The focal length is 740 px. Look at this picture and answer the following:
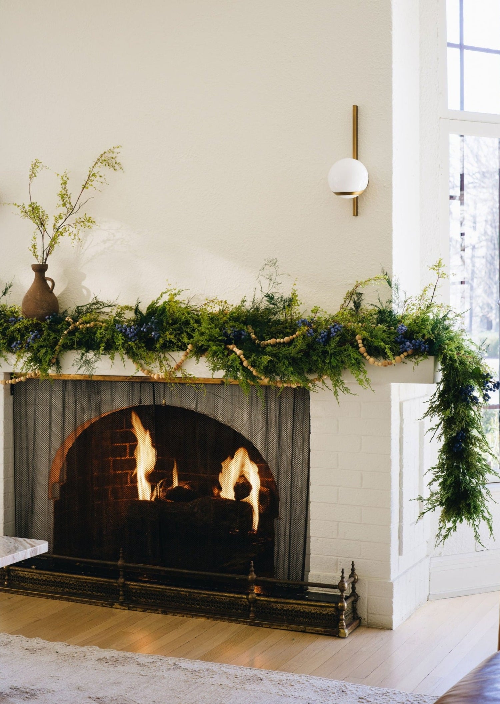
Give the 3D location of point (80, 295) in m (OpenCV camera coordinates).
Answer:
(-0.93, -0.31, 4.08)

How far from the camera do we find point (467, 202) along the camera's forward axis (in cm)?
422

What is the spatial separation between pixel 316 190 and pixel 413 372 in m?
1.00

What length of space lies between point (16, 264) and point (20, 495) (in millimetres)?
1336

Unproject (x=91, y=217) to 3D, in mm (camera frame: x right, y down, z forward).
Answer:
(-867, -733, 4047)

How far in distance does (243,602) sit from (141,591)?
560mm

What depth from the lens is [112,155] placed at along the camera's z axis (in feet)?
13.1

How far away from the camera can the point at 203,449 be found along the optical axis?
3.87m

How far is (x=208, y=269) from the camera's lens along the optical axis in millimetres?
3787

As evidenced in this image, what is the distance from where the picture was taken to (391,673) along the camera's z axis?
3.02 metres

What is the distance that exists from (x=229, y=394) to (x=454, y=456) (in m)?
1.15

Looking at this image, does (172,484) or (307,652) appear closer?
(307,652)

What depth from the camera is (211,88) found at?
3773 millimetres

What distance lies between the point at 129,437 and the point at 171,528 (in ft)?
1.77

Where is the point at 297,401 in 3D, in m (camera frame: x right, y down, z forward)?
(0.24, 0.24, 3.67)

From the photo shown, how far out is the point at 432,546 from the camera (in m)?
4.03

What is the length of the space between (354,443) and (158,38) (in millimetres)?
2325

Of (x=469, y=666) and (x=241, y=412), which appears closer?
(x=469, y=666)

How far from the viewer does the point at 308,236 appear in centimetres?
359

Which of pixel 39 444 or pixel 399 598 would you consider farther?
pixel 39 444

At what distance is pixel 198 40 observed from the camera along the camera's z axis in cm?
380
